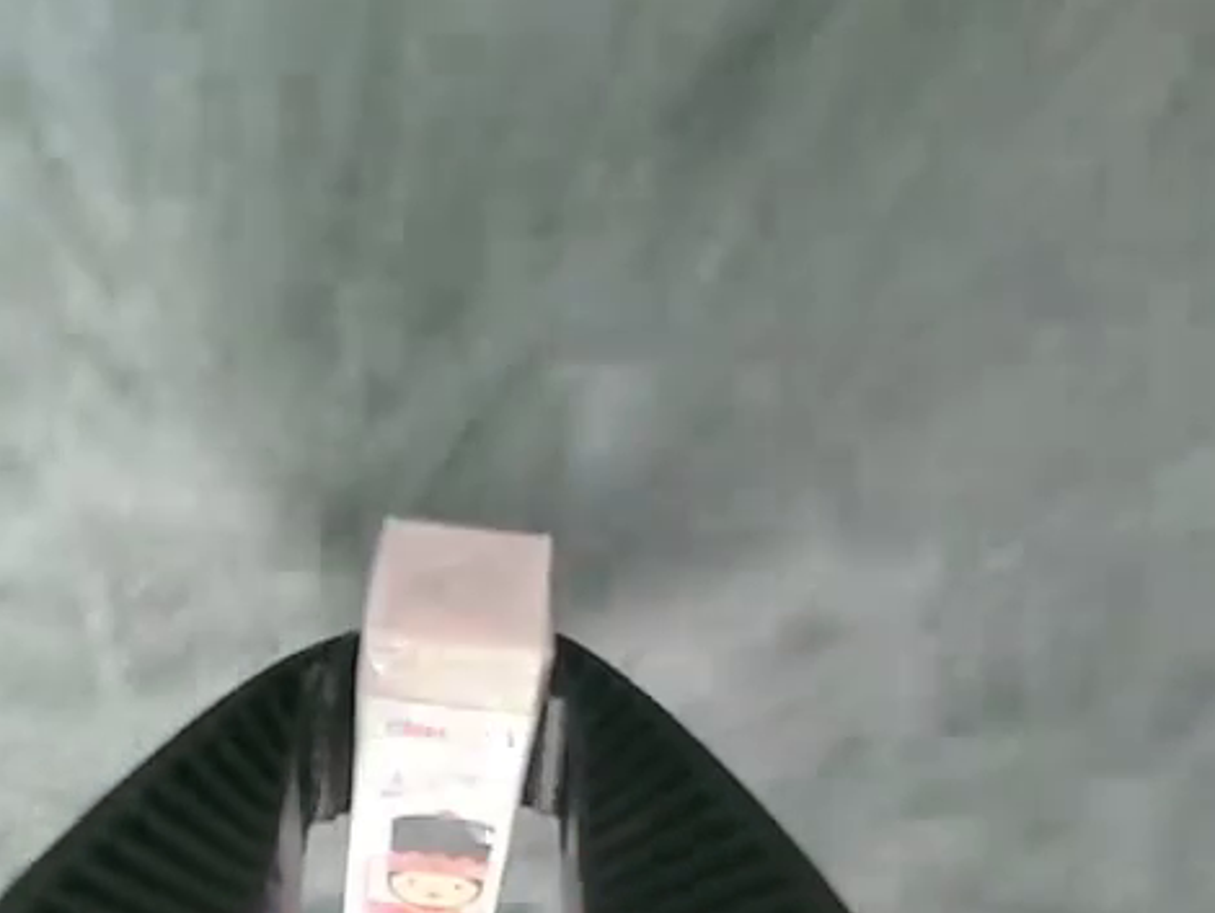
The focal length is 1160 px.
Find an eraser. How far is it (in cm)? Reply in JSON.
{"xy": [448, 761], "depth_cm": 11.3}
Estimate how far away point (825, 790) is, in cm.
14.2
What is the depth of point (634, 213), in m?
0.106
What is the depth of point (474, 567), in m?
0.109
